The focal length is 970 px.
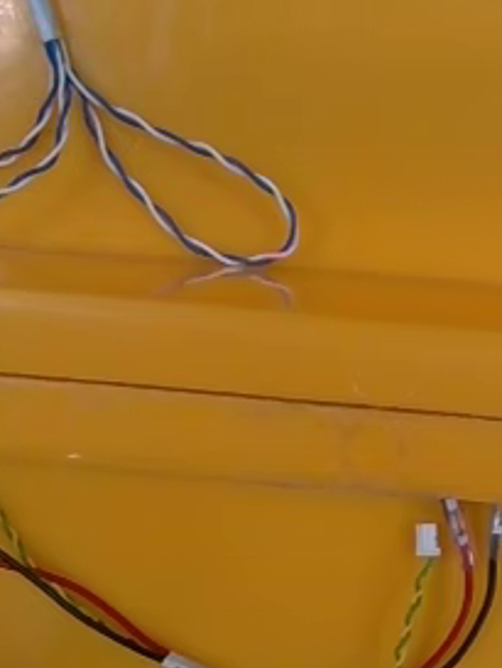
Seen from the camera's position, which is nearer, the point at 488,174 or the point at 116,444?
the point at 116,444

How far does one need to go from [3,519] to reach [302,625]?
81 millimetres

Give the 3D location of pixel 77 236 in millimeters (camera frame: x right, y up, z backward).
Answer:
(-41, 22, -238)

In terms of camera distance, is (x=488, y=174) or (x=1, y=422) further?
(x=488, y=174)

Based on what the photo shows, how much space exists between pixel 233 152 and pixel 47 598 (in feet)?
0.398

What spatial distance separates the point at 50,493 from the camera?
0.246 meters

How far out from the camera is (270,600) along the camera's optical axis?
9.53 inches

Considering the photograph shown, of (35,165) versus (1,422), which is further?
(35,165)

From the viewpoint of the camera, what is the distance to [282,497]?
239mm

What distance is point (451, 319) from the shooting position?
0.590 feet

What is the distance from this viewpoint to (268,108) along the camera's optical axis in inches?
9.04

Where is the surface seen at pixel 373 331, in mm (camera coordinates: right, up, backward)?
(21, 0, -170)

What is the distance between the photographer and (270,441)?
173mm

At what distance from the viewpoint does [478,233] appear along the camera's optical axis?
0.227 m

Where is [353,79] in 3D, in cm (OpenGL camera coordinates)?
(2.3, 5.6, -22.7)

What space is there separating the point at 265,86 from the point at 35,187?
0.192 feet

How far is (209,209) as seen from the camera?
0.233 metres

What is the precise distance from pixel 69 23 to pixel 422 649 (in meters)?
0.171

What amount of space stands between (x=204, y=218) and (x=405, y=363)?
0.081 meters

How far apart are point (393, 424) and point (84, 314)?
58mm

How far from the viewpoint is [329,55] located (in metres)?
0.227
